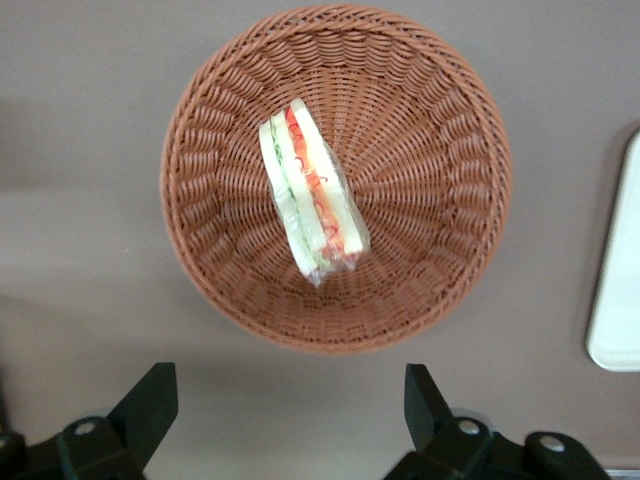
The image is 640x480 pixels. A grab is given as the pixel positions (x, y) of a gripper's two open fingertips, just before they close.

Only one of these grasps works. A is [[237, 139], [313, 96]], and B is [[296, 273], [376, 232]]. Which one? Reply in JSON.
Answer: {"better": "B", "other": "slips"}

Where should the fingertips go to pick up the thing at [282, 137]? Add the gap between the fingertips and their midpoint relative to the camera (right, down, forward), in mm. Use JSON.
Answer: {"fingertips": [[276, 241], [364, 193]], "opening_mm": 74, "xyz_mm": [-2, -20, 282]}

